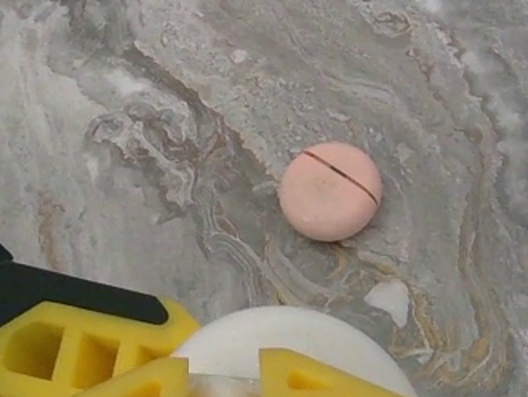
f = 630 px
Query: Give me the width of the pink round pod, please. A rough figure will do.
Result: 0.05 metres
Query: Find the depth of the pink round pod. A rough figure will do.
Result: 0.30 metres
